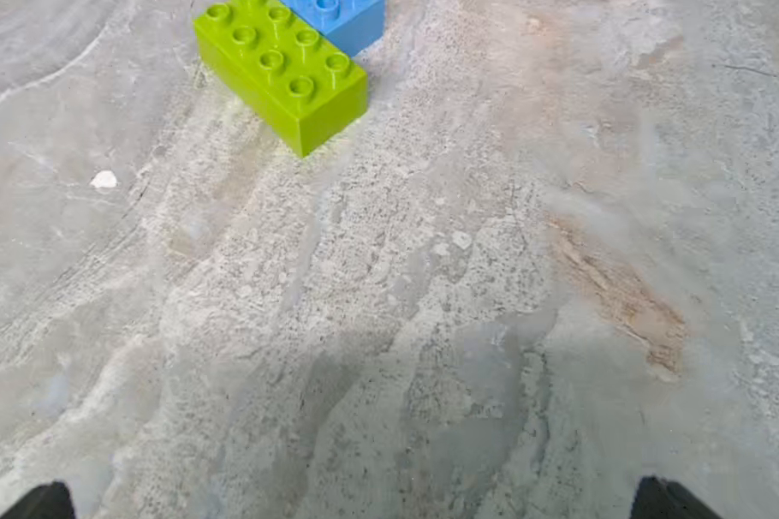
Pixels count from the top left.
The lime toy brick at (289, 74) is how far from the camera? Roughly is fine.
213 millimeters, roughly.
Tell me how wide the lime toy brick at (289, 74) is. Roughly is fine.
Close to 37 millimeters.
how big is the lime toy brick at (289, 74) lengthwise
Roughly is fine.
It's about 67 millimeters long.
